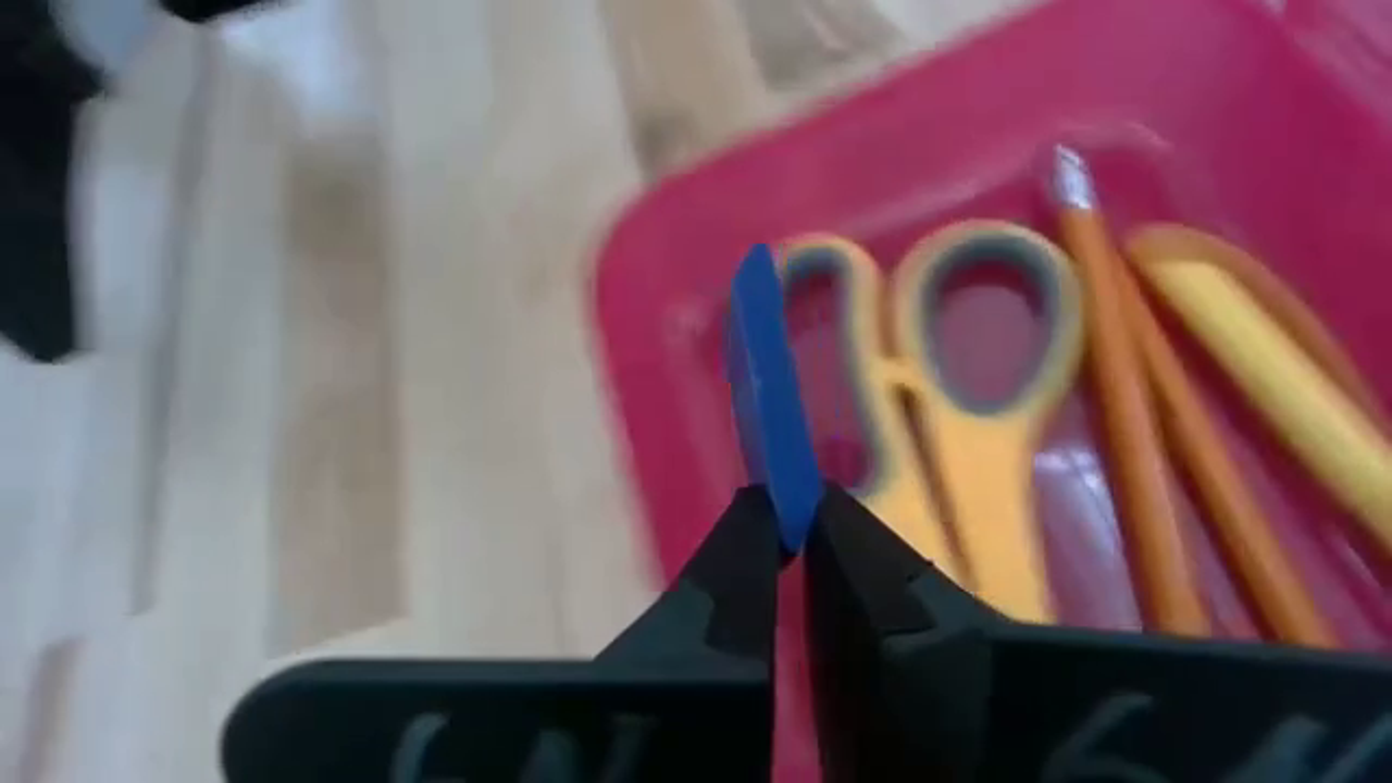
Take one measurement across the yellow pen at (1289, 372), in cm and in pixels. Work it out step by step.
Actual size ≈ 2.1 cm
Opposite edges: (1249, 407), (1330, 337)
Apparent size = √((1330 − 1249)² + (407 − 337)²) = 107 px
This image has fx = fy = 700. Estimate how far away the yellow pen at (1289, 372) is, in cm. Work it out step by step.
Depth = focal length × actual size ÷ apparent size = 700 × 2.1 ÷ 107 = 13.7 cm
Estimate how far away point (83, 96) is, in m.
0.19
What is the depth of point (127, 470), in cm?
24.3
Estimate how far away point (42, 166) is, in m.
0.18
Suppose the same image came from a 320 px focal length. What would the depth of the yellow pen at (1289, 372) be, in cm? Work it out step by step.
Depth = focal length × actual size ÷ apparent size = 320 × 2.1 ÷ 107 = 6.3 cm
